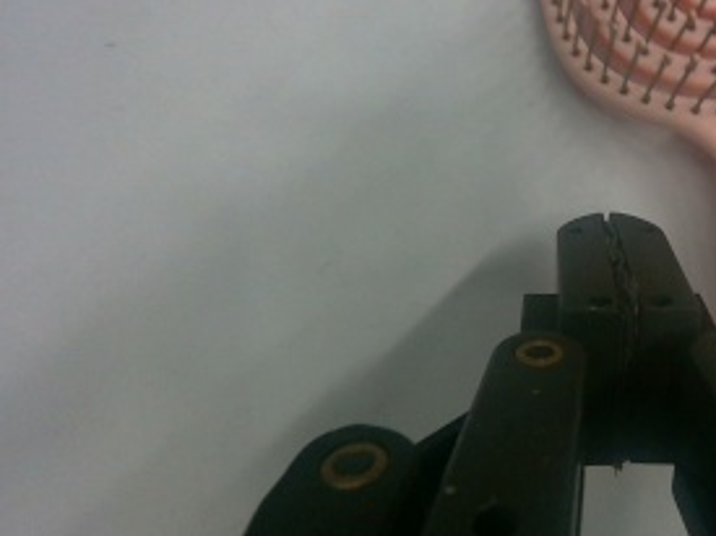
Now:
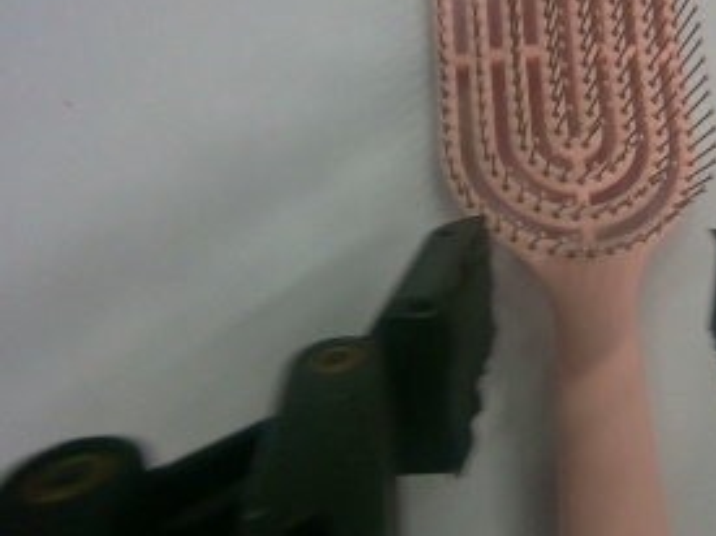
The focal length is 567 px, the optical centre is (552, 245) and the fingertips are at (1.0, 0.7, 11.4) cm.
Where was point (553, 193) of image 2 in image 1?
[706, 50]
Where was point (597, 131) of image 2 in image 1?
out of view
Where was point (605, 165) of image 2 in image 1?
out of view
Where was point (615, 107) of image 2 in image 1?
out of view
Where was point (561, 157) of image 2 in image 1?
[704, 9]
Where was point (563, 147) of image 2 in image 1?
out of view
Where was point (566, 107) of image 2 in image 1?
out of view
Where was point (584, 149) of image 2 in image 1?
out of view
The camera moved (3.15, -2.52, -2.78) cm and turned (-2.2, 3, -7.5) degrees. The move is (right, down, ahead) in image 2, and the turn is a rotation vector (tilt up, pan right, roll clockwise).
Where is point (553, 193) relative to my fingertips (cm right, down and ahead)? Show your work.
Same point in image 1: (706, 50)
Lens distortion: small
With the camera's turn undone = (706, 50) rotated by (2.2, -3, 7.5) degrees = (702, 48)
Parallax in x = 702 − 553 = 149 px
Pixels from centre = 702 − 552 = 150 px
Depth = (focal length × move right − pixels from centre × move ahead) ÷ parallax = (567 × 3.15 − 150 × (-2.78)) ÷ 149 = (1786.05 − (-417)) ÷ 149 = 2203.05 ÷ 149 = 14.8 cm
Right of the camera = (x − centre x) × depth ÷ focal length = (553 − 552) × 14.8 ÷ 567 = 0.0 cm
Down from the camera = (y − centre y) × depth ÷ focal length = (193 − 245) × 14.8 ÷ 567 = -1.4 cm
From the fingertips = (right, down, depth) − fingertips = (0.0, -1.4, 14.8) − (1.0, 0.7, 11.4) = (-1.0, -2.1, 3.4) cm
Would closing now pinch that exact spot? no
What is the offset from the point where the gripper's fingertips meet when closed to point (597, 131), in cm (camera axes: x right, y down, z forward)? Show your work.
Same point in image 1: out of view, so can't triangulate
Depth by eye ≈ 15.6 cm
Right of the camera = (x − centre x) × depth ÷ focal length = (597 − 552) × 15.6 ÷ 567 = 1.2 cm
Down from the camera = (y − centre y) × depth ÷ focal length = (131 − 245) × 15.6 ÷ 567 = -3.1 cm
From the fingertips = (right, down, depth) − fingertips = (1.2, -3.1, 15.6) − (1.0, 0.7, 11.4) = (0.2, -3.8, 4.2) cm
Would closing now pinch that exact spot? no
